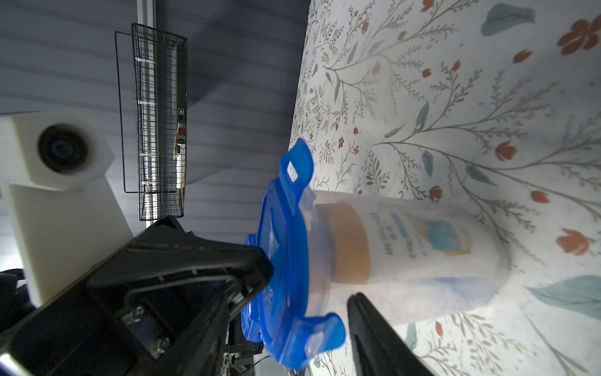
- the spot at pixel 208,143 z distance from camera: 0.62 m.
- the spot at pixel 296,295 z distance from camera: 0.09 m.
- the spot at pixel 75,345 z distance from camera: 0.09 m.
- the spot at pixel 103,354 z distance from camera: 0.09 m.
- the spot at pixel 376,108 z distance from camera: 0.26 m.
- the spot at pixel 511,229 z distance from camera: 0.13 m.
